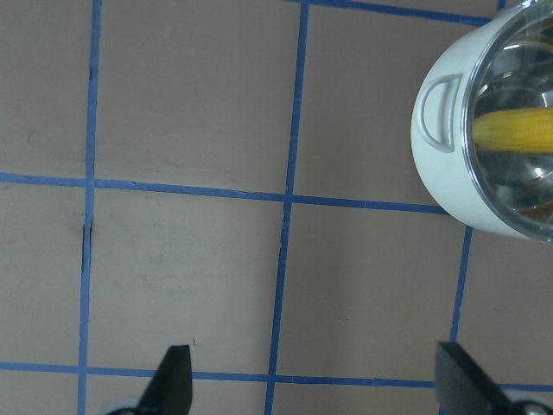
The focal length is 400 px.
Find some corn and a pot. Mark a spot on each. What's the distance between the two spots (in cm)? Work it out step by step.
Corn: pixel (515, 130), depth ~ 42.3 cm
Pot: pixel (445, 186), depth ~ 43.1 cm
Offset in the image plane ~ 9.3 cm
Depth offset = 43.1 - 42.3 = 0.8 cm
Straight-line distance = sqrt(offset in the image plane**2 + depth offset**2) = sqrt(9.3**2 + 0.8**2) = 9.3 cm
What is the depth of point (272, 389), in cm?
52.7
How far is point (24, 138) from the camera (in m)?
0.468
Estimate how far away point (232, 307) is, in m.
0.510
